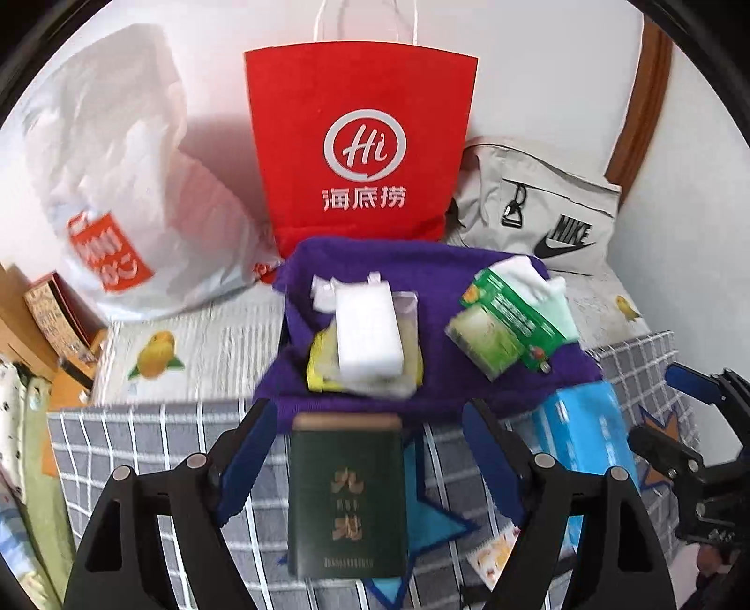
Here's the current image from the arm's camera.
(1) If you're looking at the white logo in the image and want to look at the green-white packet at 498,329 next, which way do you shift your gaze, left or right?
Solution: right
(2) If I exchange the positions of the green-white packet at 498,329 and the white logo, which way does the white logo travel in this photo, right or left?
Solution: right
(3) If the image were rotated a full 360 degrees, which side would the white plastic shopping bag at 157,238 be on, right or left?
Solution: left
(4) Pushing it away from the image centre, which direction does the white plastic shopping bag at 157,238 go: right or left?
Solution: left
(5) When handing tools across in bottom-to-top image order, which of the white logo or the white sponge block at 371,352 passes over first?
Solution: the white sponge block
